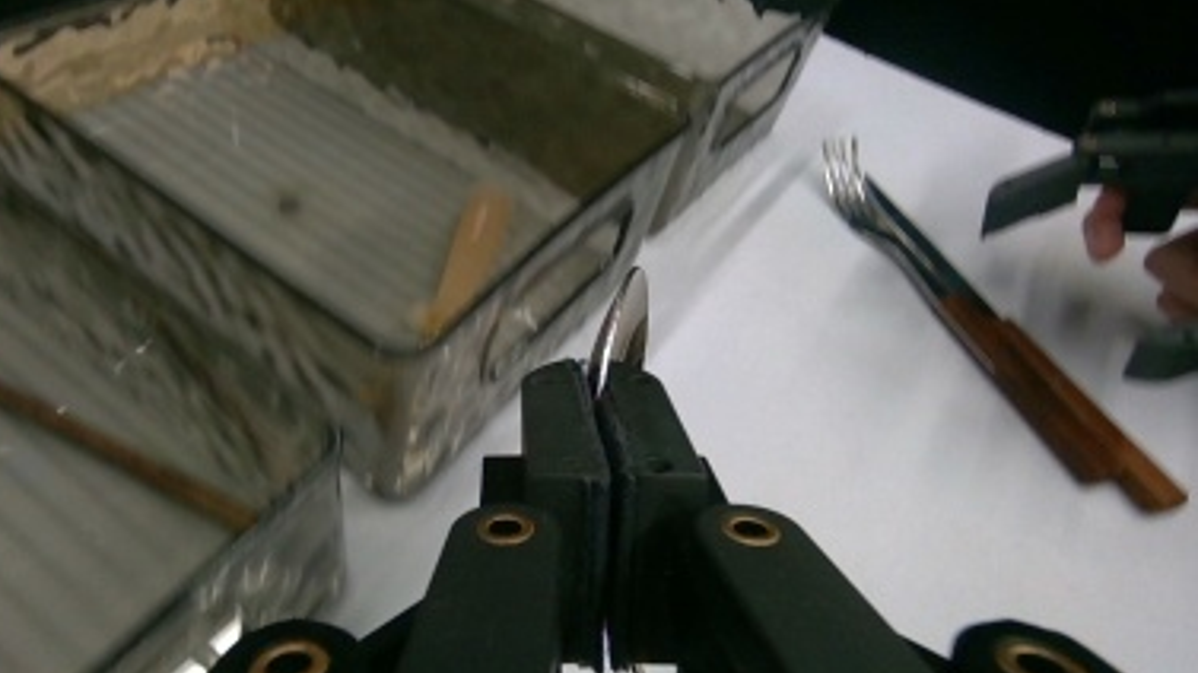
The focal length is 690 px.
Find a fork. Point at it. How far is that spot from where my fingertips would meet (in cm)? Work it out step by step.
Where the fingertips would meet: pixel (587, 414), depth: about 11.2 cm
Fork: pixel (1078, 430), depth: about 27.1 cm
Ahead = object depth - fingertip depth = 27.1 - 11.2 = 15.9 cm
Right of the fingertips: about 21.1 cm
Down from the fingertips: about 1.6 cm
Distance = sqrt(ahead^2 + right^2 + down^2) = sqrt(15.9^2 + 21.1^2 + 1.6^2) = 26.5 cm
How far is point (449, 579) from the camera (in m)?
0.064
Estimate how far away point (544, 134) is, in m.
0.293
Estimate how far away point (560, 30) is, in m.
0.272
